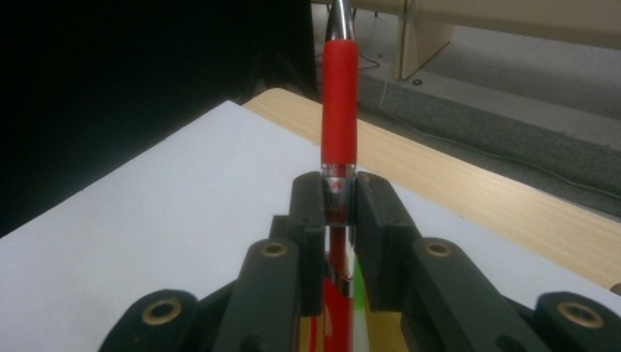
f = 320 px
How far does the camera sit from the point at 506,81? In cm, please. roughly 165.3 centimetres
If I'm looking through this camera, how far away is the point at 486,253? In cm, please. roughly 29.1 centimetres
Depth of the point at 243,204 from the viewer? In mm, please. roughly 368 millimetres
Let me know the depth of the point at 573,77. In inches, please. roughly 63.5 inches
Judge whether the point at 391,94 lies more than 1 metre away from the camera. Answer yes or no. yes
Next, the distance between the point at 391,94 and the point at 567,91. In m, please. roughly 0.835 metres
